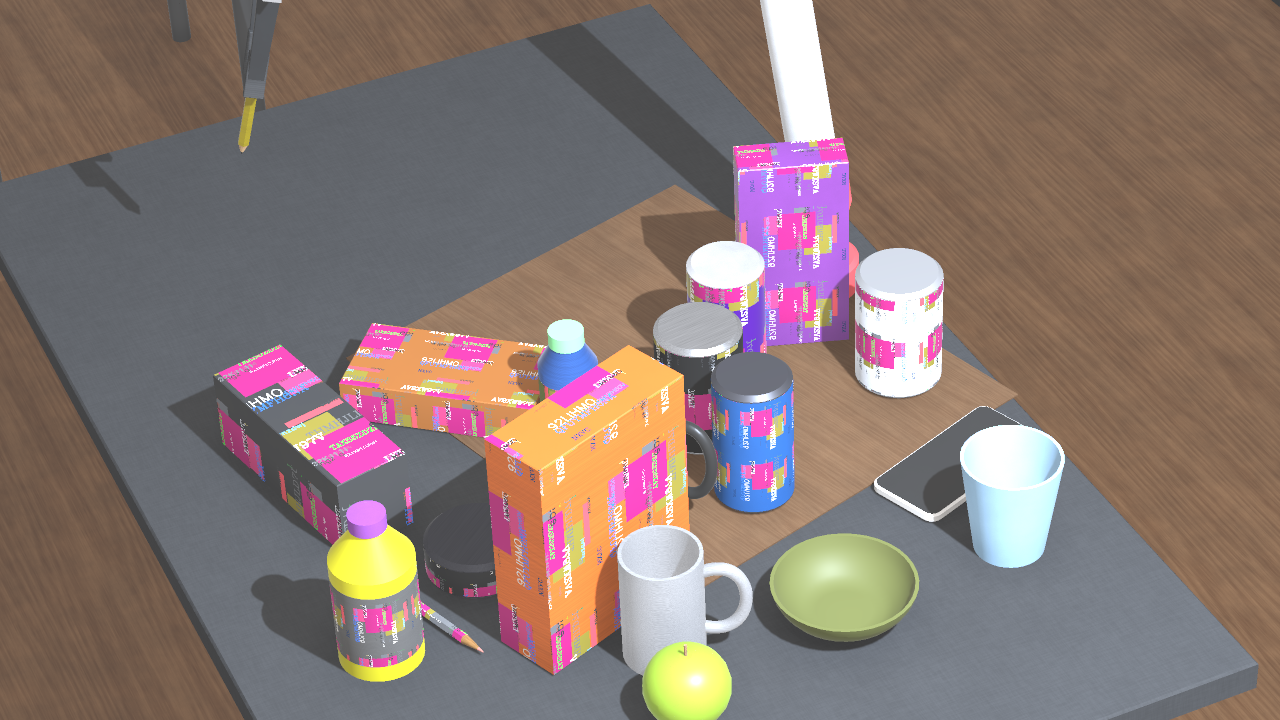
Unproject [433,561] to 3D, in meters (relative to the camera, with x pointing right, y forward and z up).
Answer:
(-0.164, 2.653, -0.160)

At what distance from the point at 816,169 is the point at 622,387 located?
1.175ft

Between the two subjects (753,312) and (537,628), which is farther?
(753,312)

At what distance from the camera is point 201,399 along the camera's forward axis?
2882mm

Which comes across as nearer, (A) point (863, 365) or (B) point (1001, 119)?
(A) point (863, 365)

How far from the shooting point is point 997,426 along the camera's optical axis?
2.666 metres

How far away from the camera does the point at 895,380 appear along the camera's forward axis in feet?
9.276

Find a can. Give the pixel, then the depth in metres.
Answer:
(898, 322), 2.790 metres

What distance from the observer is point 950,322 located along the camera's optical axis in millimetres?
4370

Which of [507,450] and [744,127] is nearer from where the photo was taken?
[507,450]

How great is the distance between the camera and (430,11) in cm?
504.1

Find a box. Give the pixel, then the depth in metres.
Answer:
[797, 234], 2.839 metres

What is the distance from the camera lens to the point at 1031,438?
2.664m

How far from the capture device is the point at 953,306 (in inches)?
173.15

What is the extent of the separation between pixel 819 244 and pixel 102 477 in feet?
5.207

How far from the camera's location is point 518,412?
2795 millimetres

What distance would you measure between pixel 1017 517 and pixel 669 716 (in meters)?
0.333

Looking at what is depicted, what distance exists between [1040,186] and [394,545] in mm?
2233

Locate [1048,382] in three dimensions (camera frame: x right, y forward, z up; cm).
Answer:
(52.1, 426.1, -2.9)
